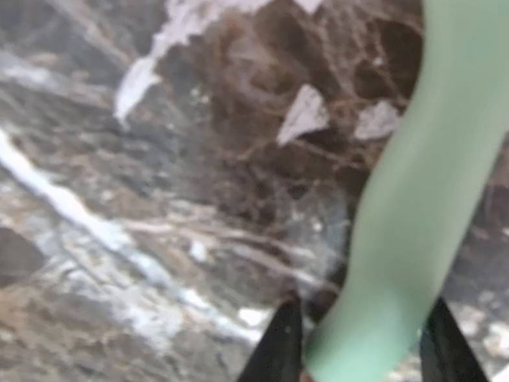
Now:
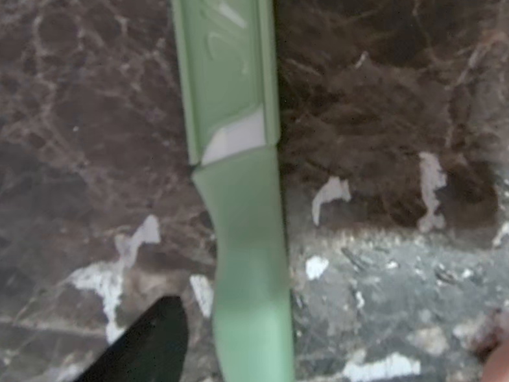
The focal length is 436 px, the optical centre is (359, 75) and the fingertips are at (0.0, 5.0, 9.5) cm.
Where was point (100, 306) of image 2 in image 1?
[153, 27]
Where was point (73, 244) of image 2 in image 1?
out of view
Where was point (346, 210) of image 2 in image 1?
out of view
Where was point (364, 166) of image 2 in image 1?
out of view
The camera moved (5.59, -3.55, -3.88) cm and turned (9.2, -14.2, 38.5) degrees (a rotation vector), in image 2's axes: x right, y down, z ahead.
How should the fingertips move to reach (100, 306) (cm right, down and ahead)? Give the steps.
In image 1: (153, 27)
Lens distortion: small
With the camera's turn undone = (153, 27) rotated by (-9.2, 14.2, -38.5) degrees = (300, 190)
Parallax in x = 300 − 100 = 200 px
Pixels from centre = 300 − 359 = -59 px
Depth = (focal length × move right − pixels from centre × move ahead) ÷ parallax = (436 × 5.59 − (-59) × (-3.88)) ÷ 200 = (2437.24 − 228.92) ÷ 200 = 2208.32 ÷ 200 = 11.0 cm
Right of the camera ≈ -6.5 cm
Down from the camera ≈ 5.5 cm
From the fingertips = (right, down, depth) − fingertips = (-6.5, 5.5, 11.0) − (0.0, 5.0, 9.5) = (-6.5, 0.5, 1.5) cm
Would closing now pinch that exact spot? no
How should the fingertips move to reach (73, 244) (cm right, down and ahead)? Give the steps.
In image 1: out of view, so can't triangulate
Estimated depth ≈ 10.5 cm
Right of the camera ≈ -6.9 cm
Down from the camera ≈ 3.8 cm
From the fingertips = (right, down, depth) − fingertips = (-6.9, 3.8, 10.5) − (0.0, 5.0, 9.5) = (-6.9, -1.2, 1.0) cm
Would closing now pinch that exact spot? no
